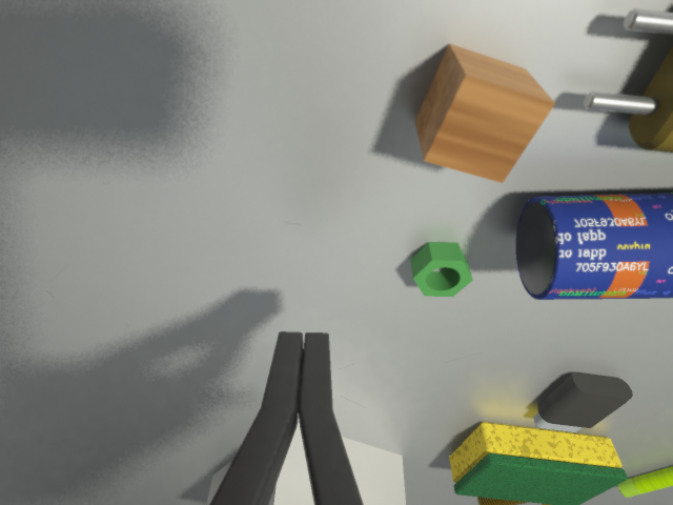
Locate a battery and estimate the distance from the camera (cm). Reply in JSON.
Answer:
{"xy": [596, 246], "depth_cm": 11.5}

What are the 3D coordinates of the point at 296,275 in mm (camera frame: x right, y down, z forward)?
(-17, 9, 168)

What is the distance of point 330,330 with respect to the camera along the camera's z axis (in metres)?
0.19

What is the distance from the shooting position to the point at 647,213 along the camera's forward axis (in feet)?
0.38

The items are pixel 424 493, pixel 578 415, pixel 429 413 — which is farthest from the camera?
pixel 424 493

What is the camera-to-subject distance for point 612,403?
0.21 metres

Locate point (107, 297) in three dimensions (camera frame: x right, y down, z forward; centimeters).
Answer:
(-10.2, 2.0, 18.2)

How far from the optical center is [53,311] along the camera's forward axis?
191 mm

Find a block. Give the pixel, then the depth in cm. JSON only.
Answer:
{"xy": [480, 114], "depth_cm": 9.6}

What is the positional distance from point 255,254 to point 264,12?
85 millimetres

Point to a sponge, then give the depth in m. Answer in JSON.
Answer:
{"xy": [534, 465], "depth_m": 0.233}

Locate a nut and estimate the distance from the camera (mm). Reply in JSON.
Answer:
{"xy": [444, 278], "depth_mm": 161}

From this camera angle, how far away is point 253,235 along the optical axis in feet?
0.51

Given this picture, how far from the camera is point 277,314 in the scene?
18.6cm

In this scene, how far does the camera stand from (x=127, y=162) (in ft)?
0.44

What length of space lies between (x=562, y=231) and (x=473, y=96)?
5.0cm

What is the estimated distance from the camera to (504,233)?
0.15 metres

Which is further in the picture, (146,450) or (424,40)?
(146,450)

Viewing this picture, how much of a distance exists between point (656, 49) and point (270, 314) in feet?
0.53

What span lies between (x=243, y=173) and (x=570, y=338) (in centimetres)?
16.4

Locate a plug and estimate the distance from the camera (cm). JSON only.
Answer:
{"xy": [582, 402], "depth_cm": 20.6}
